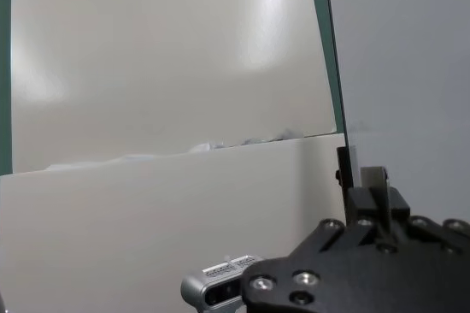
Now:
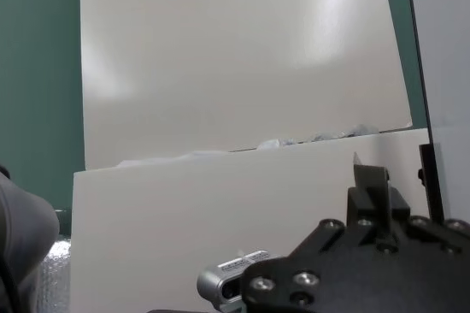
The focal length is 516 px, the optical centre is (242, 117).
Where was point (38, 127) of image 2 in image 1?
out of view
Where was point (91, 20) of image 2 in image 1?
[21, 21]
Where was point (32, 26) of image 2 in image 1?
out of view
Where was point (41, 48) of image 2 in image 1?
out of view
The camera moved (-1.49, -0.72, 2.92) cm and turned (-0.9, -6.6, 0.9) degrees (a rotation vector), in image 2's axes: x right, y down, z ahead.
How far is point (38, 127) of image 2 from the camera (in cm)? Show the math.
Same point in image 1: out of view, so can't triangulate
Depth ~ 139.8 cm
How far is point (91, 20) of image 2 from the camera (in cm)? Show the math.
Same point in image 1: (21, 21)
Lens distortion: small
With the camera's turn undone = (21, 21) rotated by (0.9, 6.6, -0.9) degrees = (86, 20)
Disparity in x = 86 - 91 = -5 px, too small to triangulate
Depth ~ 143.0 cm
